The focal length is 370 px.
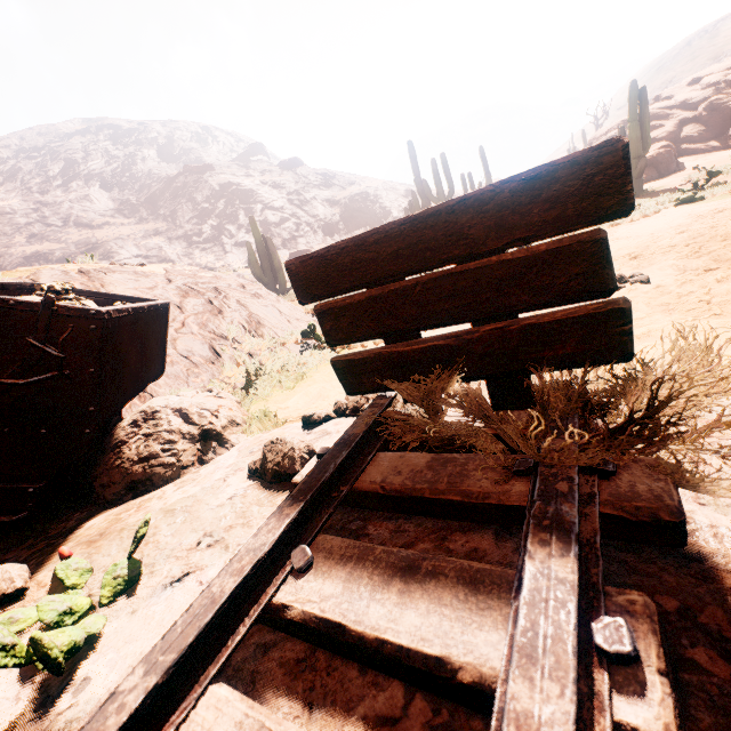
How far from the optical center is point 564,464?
0.89 meters

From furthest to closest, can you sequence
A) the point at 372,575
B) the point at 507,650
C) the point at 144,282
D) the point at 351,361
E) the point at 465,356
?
1. the point at 144,282
2. the point at 351,361
3. the point at 465,356
4. the point at 372,575
5. the point at 507,650

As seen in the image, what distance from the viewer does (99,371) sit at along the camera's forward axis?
1972 mm

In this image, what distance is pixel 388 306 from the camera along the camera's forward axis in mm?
1389

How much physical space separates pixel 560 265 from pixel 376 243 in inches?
23.5

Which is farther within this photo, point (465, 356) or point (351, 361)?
point (351, 361)

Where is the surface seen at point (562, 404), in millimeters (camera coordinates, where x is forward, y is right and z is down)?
(1034, 557, 111)

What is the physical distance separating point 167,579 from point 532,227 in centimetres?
167

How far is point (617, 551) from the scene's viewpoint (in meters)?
0.95

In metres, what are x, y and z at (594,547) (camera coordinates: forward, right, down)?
(0.76, 0.48, 0.38)

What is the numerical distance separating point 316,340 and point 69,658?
4.78m

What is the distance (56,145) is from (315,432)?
9522cm

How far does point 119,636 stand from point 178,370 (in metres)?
3.22

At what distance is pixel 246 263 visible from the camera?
4291cm

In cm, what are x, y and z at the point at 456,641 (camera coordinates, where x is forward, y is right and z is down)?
(70, 17, 53)

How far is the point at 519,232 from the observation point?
3.55 feet

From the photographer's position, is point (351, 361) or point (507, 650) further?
point (351, 361)

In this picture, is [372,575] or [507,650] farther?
[372,575]

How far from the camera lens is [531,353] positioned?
3.99ft

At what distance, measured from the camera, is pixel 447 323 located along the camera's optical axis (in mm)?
1310

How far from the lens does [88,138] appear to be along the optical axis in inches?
2685

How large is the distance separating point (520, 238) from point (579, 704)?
1.05 metres

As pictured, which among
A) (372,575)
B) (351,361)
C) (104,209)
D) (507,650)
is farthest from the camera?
(104,209)
